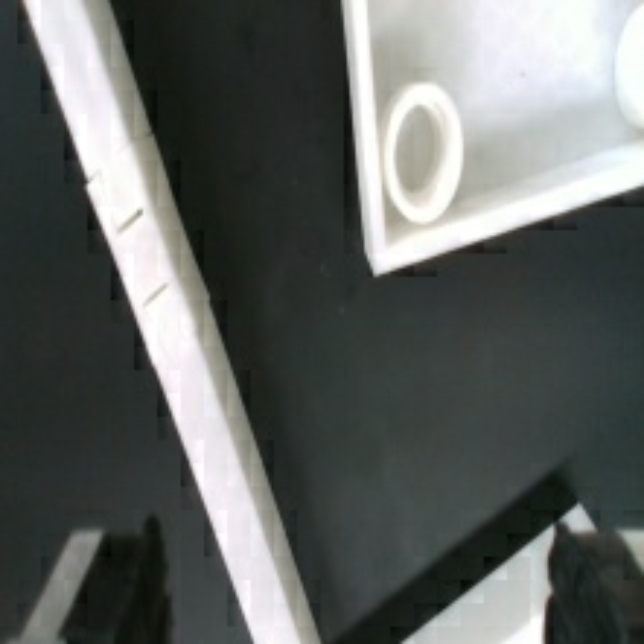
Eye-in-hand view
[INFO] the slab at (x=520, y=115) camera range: 8.5 inches.
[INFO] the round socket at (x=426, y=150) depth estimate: 8.5 inches.
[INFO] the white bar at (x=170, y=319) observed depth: 7.9 inches.
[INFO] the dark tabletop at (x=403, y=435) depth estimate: 9.6 inches.
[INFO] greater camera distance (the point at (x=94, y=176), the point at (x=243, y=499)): The point at (x=243, y=499).
